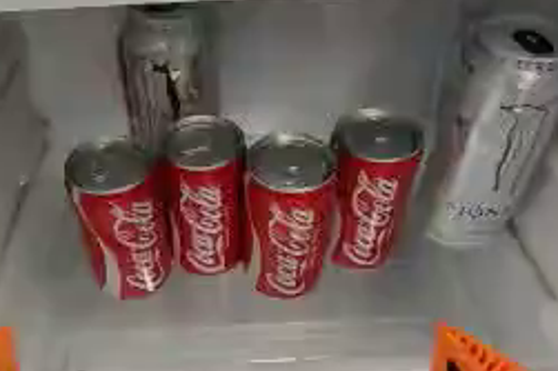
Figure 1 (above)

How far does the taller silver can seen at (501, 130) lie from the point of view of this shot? Depth: 310 millimeters.
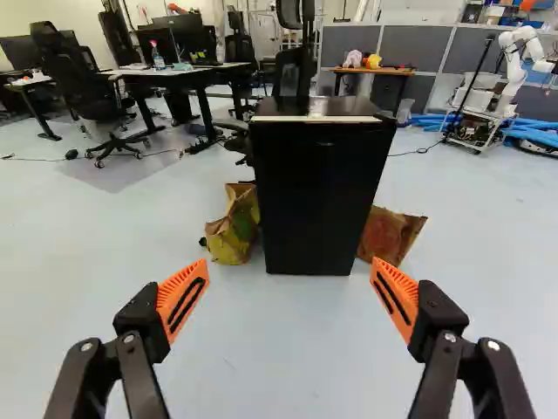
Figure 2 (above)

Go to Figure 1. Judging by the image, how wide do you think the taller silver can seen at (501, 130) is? Maybe 54 millimeters.
